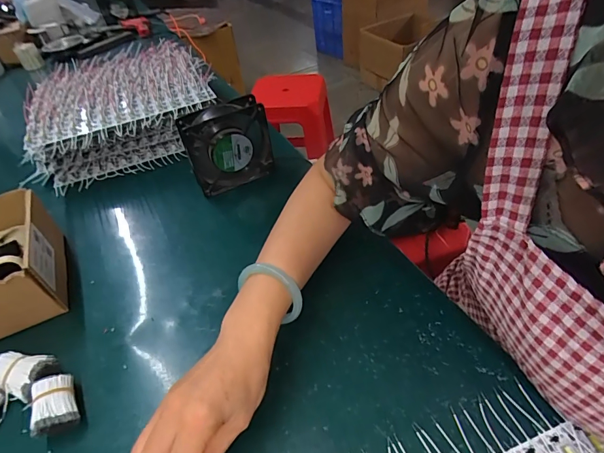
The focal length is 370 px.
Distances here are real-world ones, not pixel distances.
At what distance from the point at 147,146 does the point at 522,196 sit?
0.605 meters

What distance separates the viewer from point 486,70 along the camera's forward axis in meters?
0.220

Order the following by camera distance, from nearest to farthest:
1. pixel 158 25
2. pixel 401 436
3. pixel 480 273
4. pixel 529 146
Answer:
1. pixel 529 146
2. pixel 480 273
3. pixel 401 436
4. pixel 158 25

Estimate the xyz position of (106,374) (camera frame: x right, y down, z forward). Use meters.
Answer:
(-0.200, 0.151, 0.382)

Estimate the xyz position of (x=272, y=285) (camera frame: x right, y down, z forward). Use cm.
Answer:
(-2.7, 5.4, 34.6)

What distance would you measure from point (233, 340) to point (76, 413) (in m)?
0.168

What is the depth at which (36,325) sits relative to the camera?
430 mm

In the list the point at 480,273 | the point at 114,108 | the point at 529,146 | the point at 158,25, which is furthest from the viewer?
the point at 158,25

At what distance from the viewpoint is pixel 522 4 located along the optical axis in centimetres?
20.1

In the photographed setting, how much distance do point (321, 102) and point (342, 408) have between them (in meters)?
1.310

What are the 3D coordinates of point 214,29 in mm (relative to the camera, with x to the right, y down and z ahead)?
(-437, -986, 1860)

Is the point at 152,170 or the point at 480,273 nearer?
the point at 480,273

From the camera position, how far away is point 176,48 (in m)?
0.779

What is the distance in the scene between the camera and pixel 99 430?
1.129 ft

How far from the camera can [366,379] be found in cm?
35.3

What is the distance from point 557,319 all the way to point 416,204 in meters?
0.152

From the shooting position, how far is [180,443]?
0.263 meters

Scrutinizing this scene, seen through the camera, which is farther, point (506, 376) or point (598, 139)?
point (506, 376)

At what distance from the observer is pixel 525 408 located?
0.317m

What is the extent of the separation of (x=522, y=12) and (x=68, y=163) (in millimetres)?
666

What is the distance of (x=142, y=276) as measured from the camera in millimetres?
458

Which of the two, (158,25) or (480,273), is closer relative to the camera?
(480,273)

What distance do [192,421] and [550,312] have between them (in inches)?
9.76
